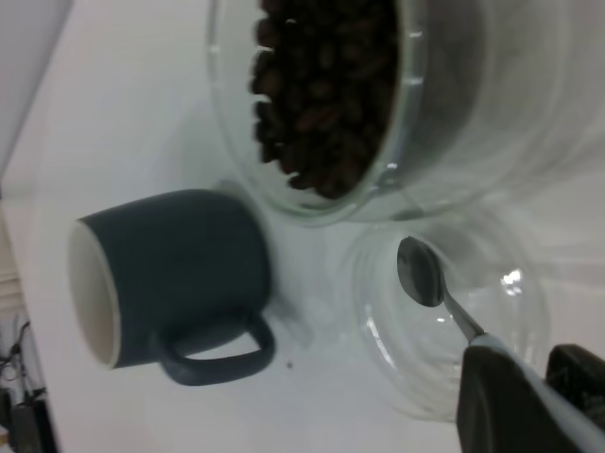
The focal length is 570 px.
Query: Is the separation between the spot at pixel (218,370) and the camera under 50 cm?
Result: Yes.
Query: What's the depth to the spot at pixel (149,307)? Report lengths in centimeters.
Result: 27.1
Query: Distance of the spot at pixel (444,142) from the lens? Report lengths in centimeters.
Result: 15.4
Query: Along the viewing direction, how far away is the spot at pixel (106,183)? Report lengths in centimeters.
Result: 50.0
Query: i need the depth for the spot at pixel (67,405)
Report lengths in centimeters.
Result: 75.4
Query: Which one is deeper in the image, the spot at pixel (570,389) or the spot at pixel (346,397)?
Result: spot at pixel (346,397)
